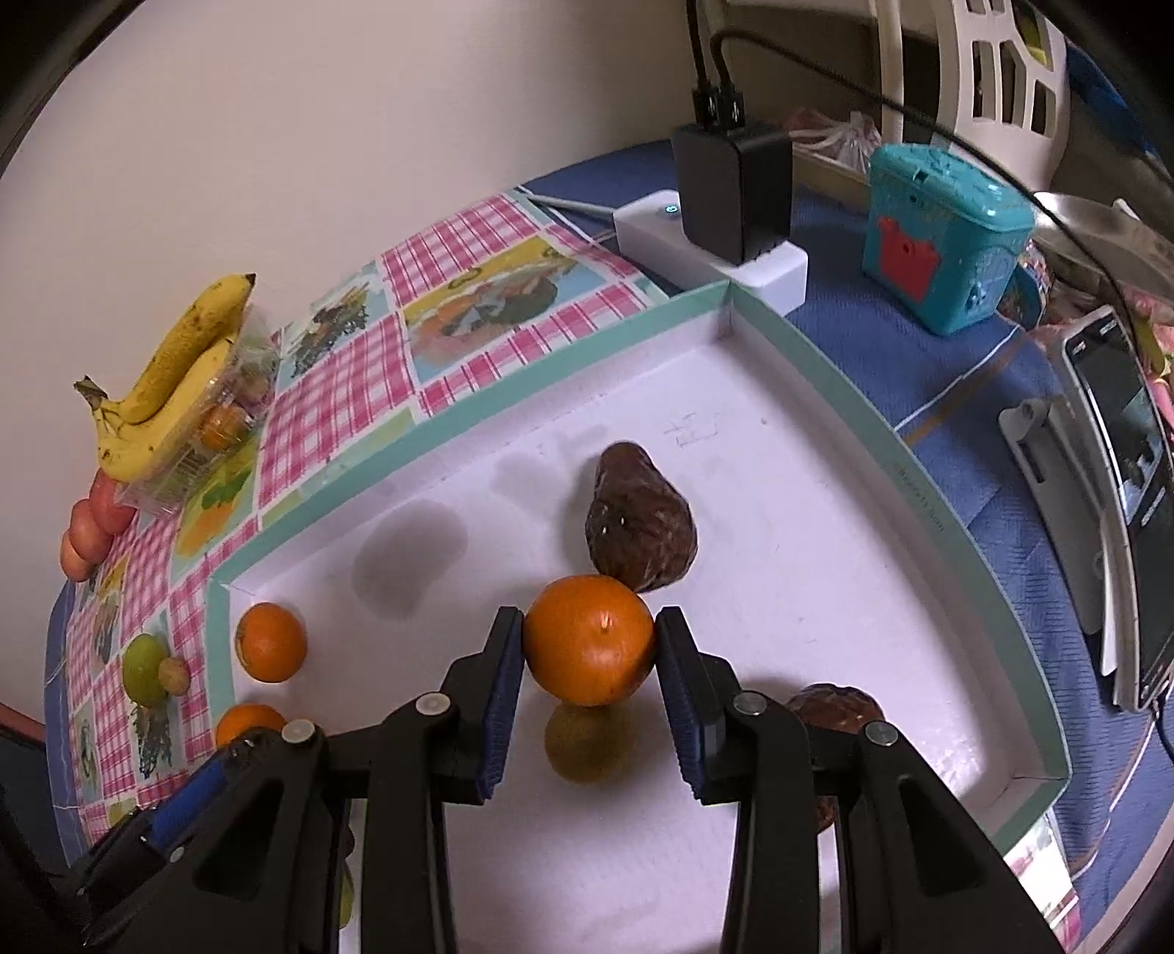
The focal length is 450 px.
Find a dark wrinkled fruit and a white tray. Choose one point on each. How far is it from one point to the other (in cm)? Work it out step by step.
Dark wrinkled fruit: pixel (642, 531), depth ≈ 12.2 cm
White tray: pixel (833, 568), depth ≈ 13.1 cm
Offset in the image plane ≈ 6.7 cm
Depth offset = 13.1 − 12.2 = 0.9 cm
Total distance = √(offset in the image plane² + depth offset²) = √(6.7² + 0.9²) = 6.8 cm
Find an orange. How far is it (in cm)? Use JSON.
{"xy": [588, 643], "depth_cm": 10.2}
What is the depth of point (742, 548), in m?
0.142
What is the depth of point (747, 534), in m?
0.144
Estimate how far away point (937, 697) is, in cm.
10.2
